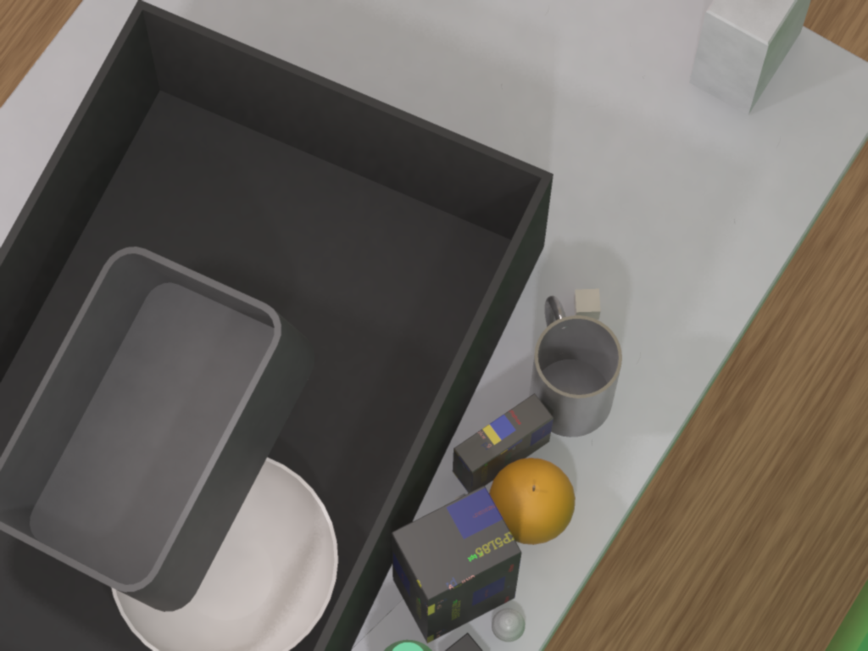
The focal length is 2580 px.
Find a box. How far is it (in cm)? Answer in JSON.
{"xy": [455, 564], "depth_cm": 211.8}
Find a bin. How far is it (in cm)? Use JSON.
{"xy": [151, 427], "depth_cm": 223.8}
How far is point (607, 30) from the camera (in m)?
2.461
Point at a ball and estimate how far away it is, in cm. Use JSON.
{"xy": [508, 625], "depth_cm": 223.4}
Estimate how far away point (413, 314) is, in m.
2.359
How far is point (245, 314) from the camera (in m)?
2.242
